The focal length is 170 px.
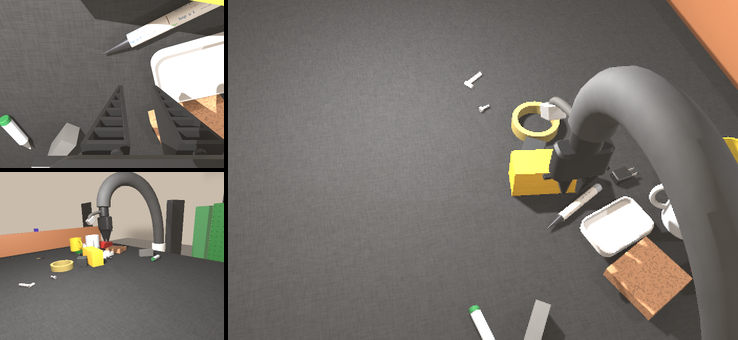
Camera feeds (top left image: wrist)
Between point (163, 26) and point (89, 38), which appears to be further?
point (89, 38)

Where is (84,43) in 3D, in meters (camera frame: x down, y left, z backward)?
(-0.048, 0.032, -0.202)

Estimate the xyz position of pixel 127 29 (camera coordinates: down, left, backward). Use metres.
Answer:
(-0.061, -0.018, -0.191)

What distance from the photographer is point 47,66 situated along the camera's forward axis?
0.727 ft

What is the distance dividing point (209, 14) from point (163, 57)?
0.206ft

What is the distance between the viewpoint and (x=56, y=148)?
0.275m

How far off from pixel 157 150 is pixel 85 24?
0.890 ft

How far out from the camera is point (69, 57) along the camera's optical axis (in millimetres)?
213

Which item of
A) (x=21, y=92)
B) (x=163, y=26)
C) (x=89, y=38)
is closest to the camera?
(x=163, y=26)

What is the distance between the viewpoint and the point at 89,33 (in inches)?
7.66

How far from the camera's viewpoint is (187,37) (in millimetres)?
195

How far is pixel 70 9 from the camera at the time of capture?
7.05 inches

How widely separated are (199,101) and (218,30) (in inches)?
3.86

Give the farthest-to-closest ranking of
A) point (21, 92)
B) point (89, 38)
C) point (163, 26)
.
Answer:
point (21, 92) > point (89, 38) > point (163, 26)

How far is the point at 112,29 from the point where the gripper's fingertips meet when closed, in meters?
0.093

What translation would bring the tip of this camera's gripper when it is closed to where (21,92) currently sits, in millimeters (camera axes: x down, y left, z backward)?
(8, 150, -122)

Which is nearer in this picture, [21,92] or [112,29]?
[112,29]

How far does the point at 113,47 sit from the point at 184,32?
82mm

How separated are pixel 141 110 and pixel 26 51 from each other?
18.0cm

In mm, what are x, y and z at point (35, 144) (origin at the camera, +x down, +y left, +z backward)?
(117, 146, -329)

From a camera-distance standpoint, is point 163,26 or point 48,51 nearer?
point 163,26

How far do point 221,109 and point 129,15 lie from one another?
174 mm

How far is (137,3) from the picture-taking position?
17.5cm

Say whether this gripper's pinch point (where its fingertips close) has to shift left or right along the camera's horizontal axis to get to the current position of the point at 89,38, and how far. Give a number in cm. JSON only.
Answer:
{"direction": "left", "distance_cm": 4.4}

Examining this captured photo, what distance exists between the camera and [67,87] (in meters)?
0.242

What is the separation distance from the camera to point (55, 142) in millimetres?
293
